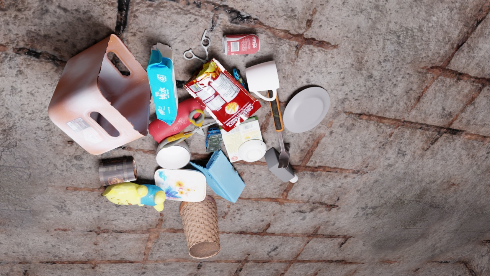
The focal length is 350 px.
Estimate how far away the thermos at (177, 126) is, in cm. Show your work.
Opposite edges: (151, 135), (199, 103)
Actual size across the line of sight ≈ 17.6 cm
Apparent size = √((199 − 151)² + (135 − 103)²) = 58 px
Depth = focal length × actual size / apparent size = 350 × 17.6 / 58 = 106.2 cm
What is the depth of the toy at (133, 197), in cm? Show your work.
Opposite edges: (105, 189), (165, 199)
Actual size across the line of sight ≈ 21.7 cm
Apparent size = √((165 − 105)² + (199 − 189)²) = 61 px
Depth = focal length × actual size / apparent size = 350 × 21.7 / 61 = 124.5 cm
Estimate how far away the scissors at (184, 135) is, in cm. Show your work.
Opposite edges: (198, 109), (161, 148)
Actual size across the line of sight ≈ 16.7 cm
Apparent size = √((198 − 161)² + (148 − 109)²) = 54 px
Depth = focal length × actual size / apparent size = 350 × 16.7 / 54 = 108.2 cm
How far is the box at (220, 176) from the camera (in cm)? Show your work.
Opposite edges: (190, 161), (236, 201)
Actual size across the line of sight ≈ 22.7 cm
Apparent size = √((236 − 190)² + (201 − 161)²) = 61 px
Depth = focal length × actual size / apparent size = 350 × 22.7 / 61 = 130.2 cm
